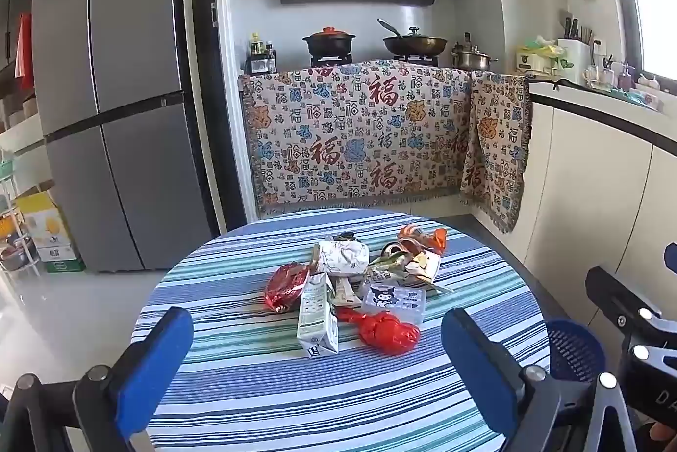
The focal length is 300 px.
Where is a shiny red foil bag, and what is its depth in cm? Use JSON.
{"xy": [286, 286], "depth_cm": 40.6}
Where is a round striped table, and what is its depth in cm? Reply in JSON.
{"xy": [321, 410], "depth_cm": 27.8}
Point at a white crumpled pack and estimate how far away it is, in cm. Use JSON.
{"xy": [341, 256], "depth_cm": 42.6}
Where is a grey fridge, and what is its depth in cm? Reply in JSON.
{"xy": [115, 101], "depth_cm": 93.6}
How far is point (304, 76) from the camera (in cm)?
100.6
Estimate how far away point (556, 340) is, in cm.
54.4
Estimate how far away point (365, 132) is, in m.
1.12
